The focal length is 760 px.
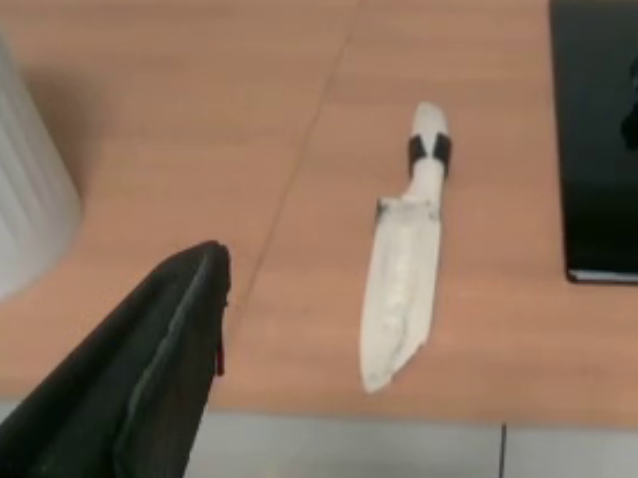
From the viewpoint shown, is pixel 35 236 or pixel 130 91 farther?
pixel 130 91

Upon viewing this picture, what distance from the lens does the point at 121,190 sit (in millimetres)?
561

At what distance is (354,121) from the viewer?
59.6cm

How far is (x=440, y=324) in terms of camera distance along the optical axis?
43.1 centimetres

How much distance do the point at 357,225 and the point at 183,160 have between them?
151 mm

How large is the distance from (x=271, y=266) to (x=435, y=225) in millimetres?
105

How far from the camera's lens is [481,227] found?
488 mm

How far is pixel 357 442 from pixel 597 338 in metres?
0.15

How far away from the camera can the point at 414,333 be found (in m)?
0.41

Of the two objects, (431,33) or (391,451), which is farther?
(431,33)

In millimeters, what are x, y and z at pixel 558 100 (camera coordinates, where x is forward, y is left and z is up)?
(588, -191, 112)

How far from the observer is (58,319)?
0.47 meters

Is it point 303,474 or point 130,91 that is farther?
point 130,91

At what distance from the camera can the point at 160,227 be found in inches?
20.67

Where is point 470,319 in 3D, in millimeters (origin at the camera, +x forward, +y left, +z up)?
(431, -88, -47)

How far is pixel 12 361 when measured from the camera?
450mm

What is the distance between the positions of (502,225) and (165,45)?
0.38m

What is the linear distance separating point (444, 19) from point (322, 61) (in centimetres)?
13.4

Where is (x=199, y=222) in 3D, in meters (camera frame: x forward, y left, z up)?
(0.522, 0.075, 0.010)

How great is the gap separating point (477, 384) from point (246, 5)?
1.652 ft

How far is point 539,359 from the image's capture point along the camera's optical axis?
1.327ft
